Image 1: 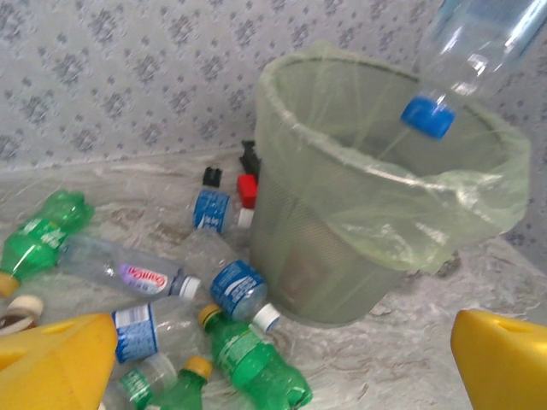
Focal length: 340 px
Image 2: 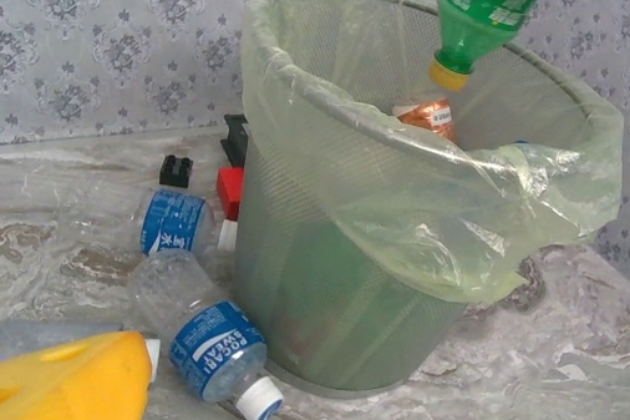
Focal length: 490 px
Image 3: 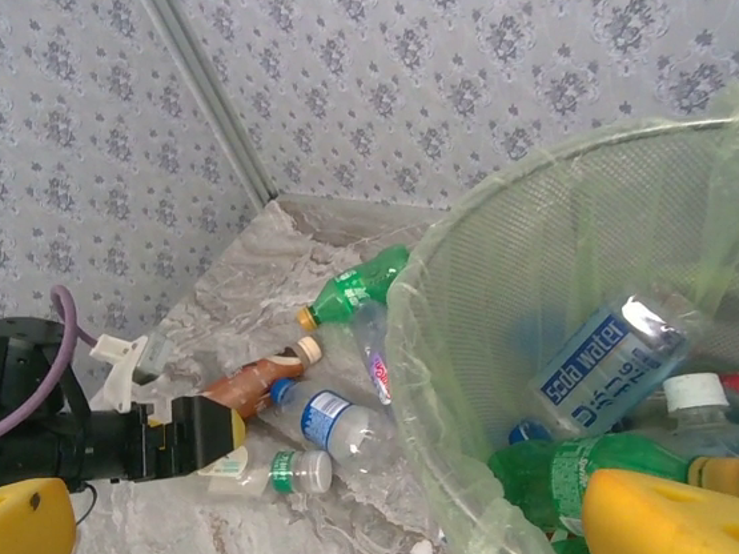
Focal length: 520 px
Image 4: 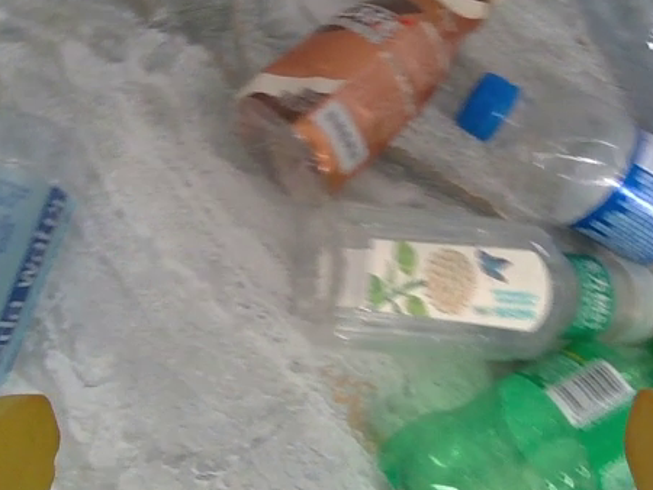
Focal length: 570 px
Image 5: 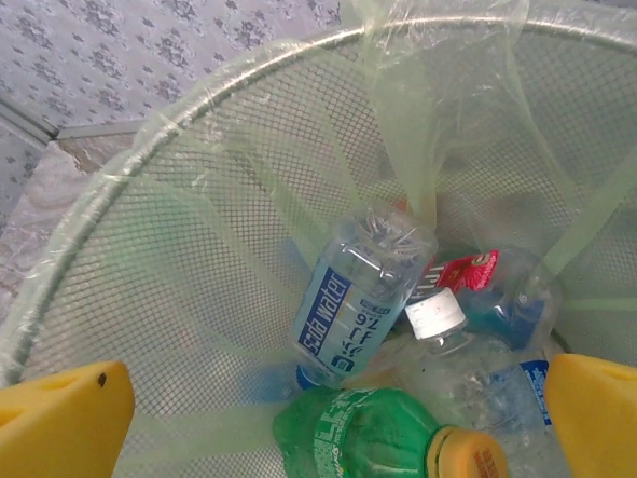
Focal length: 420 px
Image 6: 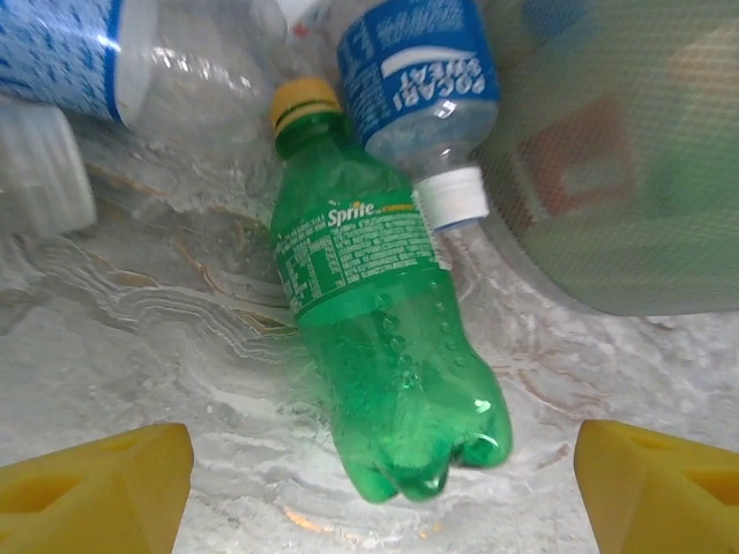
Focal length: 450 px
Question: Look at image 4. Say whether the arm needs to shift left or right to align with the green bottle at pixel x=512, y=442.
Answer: right

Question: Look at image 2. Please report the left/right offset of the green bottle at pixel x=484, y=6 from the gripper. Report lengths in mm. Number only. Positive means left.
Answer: -59

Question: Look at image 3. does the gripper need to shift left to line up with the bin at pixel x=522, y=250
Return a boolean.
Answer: false

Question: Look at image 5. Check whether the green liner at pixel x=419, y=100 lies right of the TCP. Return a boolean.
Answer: true

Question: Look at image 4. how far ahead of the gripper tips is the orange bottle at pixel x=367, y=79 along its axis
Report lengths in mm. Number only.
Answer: 159

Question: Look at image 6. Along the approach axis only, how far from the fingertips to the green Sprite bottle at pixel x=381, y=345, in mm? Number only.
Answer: 54

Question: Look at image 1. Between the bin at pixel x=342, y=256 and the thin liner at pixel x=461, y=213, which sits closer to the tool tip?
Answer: thin liner

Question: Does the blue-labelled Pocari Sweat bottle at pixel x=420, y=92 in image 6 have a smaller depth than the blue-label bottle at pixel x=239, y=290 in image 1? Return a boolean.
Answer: true

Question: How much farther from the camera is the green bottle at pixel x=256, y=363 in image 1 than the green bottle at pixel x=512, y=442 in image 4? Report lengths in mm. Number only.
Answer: 139

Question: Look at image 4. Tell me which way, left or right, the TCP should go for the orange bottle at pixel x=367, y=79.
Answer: right

